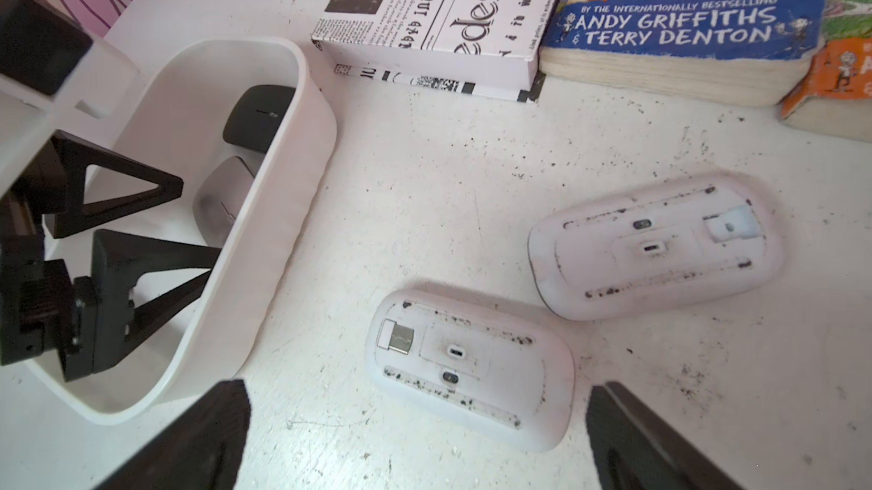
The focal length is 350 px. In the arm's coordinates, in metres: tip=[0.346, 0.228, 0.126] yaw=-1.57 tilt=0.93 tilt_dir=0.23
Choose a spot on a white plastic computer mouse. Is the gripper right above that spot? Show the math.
White plastic computer mouse: pixel (467, 361)
Going straight down, the gripper lands at: (479, 391)
Error right in the picture ≈ -0.005 m
Error up in the picture ≈ 0.013 m
Picture right, in the arm's axes = (cos(yaw), sin(yaw)) = (cos(-1.57), sin(-1.57)) = (0.001, -1.000)
Picture up, in the arm's axes = (-sin(yaw), cos(yaw)) = (1.000, 0.001)
Move = error right · picture right + error up · picture up = -0.005 · (0.001, -1.000) + 0.013 · (1.000, 0.001) = (0.013, 0.005) m
Target = tip + move = (0.346, 0.228) + (0.013, 0.005) = (0.359, 0.233) m
Length of the move = √(0.013² + 0.005²) = 0.014 m
Lined up (within 0.02 m)? 0.014 < 0.02, so yes
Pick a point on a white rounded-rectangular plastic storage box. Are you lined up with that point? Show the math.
White rounded-rectangular plastic storage box: pixel (193, 354)
Going straight down, the gripper lands at: (479, 391)
Error right in the picture ≈ -0.158 m
Error up in the picture ≈ 0.015 m
Picture right, in the arm's axes = (cos(yaw), sin(yaw)) = (cos(-1.57), sin(-1.57)) = (0.001, -1.000)
Picture up, in the arm's axes = (-sin(yaw), cos(yaw)) = (1.000, 0.001)
Move = error right · picture right + error up · picture up = -0.158 · (0.001, -1.000) + 0.015 · (1.000, 0.001) = (0.015, 0.158) m
Target = tip + move = (0.346, 0.228) + (0.015, 0.158) = (0.361, 0.386) m
Length of the move = √(0.015² + 0.158²) = 0.159 m
Lined up (within 0.02 m)? 0.159 ≥ 0.02, so no
